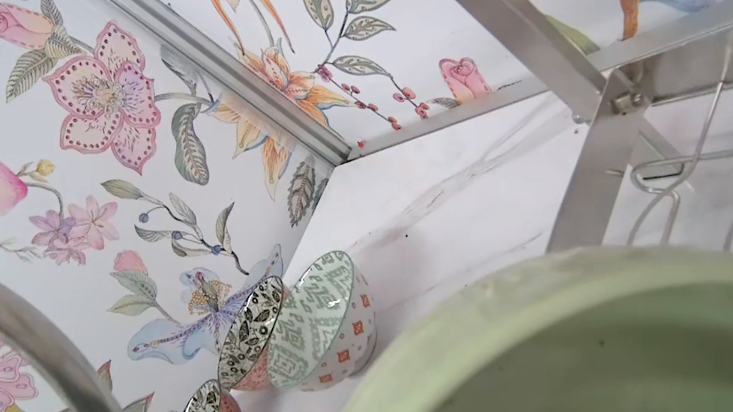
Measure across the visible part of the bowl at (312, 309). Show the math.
Real size ≈ 11.9 cm
Edge pixels: (319, 389), (328, 252)
Size in the image = √((328 − 319)² + (389 − 252)²) = 137 px
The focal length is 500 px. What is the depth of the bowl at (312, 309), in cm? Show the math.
Depth = focal length × real size / size in the image = 500 × 11.9 / 137 = 43.4 cm
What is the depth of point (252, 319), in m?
0.573
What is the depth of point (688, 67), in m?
0.232
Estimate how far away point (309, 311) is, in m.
0.477
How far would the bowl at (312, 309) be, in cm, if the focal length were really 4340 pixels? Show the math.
Depth = focal length × real size / size in the image = 4340 × 11.9 / 137 = 377.0 cm
